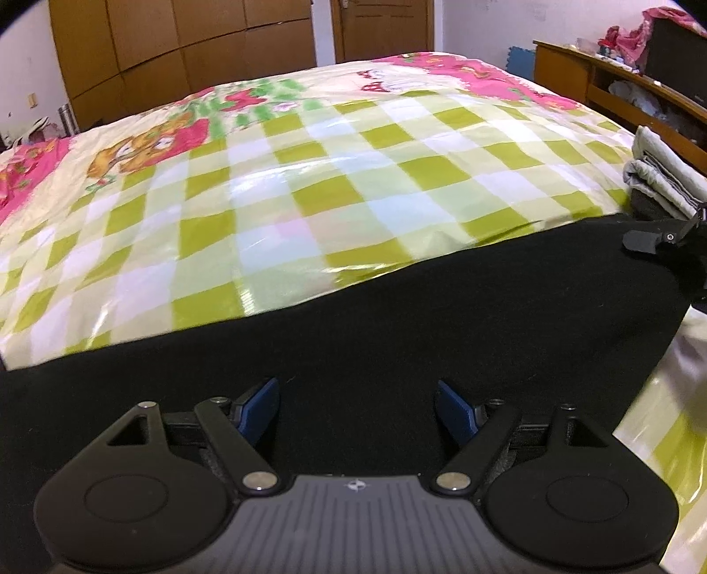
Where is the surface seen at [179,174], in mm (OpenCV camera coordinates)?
(-223, -166, 352)

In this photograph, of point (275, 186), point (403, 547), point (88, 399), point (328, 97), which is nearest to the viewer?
point (403, 547)

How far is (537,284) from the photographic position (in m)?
0.20

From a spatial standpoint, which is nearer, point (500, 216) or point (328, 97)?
point (500, 216)

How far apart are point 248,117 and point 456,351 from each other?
0.49m

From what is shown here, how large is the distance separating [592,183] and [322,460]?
1.295 feet

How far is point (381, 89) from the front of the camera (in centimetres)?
52.8

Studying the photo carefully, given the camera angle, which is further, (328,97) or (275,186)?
(328,97)

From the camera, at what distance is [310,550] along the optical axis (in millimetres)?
40

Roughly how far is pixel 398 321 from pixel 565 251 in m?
0.15

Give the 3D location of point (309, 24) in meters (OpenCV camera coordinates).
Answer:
(-0.287, -1.798, 1.521)

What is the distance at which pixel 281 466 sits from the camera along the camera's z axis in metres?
0.13

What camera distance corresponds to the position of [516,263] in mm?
210

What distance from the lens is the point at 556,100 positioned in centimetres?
60.3

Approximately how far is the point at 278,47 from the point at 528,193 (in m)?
2.11

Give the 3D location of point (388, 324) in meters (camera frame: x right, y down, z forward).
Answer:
(0.019, 0.011, 0.182)

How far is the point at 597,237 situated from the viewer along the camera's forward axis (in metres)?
0.23

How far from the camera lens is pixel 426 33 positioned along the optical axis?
2.13 meters

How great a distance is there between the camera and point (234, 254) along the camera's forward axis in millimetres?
231

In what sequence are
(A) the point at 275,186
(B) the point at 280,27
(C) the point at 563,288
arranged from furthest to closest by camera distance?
(B) the point at 280,27 → (A) the point at 275,186 → (C) the point at 563,288

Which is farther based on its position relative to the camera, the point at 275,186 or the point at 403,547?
the point at 275,186

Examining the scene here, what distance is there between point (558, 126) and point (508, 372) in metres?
0.47

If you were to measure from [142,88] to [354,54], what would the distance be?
168.3 cm
